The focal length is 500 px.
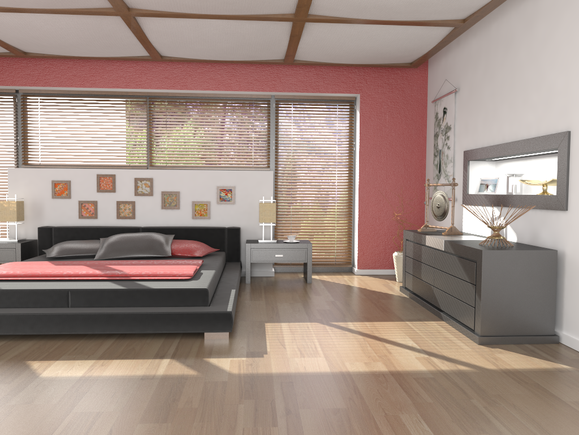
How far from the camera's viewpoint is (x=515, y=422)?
2128 millimetres

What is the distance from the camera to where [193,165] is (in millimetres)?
5893

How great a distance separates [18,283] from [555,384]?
341 cm

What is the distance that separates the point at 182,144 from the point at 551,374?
446cm

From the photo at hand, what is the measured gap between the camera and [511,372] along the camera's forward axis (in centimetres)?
271

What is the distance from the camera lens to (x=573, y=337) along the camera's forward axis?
10.4ft

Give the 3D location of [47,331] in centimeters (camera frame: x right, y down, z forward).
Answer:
(-154, 72, 319)

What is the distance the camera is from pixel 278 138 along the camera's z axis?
19.6ft

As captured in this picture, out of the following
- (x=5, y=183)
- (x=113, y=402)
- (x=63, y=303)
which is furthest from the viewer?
(x=5, y=183)

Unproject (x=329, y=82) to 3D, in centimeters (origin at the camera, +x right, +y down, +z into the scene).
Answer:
(46, -155, 577)

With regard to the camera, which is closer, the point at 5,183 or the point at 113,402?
the point at 113,402

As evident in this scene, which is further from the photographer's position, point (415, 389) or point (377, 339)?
point (377, 339)

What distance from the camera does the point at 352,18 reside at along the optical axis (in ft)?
13.3

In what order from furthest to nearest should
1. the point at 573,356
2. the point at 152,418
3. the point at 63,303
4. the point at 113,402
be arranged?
the point at 63,303
the point at 573,356
the point at 113,402
the point at 152,418

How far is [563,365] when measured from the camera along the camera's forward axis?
9.31ft

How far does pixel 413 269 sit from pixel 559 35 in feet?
7.23

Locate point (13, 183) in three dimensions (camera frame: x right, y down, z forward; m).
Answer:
(-3.02, -0.37, 5.48)

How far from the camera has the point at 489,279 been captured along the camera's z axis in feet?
10.5

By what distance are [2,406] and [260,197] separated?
3.73 m

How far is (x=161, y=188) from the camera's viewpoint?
5.60 meters

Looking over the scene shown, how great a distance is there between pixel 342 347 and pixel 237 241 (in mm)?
2590

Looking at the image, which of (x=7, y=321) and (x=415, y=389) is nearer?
(x=415, y=389)

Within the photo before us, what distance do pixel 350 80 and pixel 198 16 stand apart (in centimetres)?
229
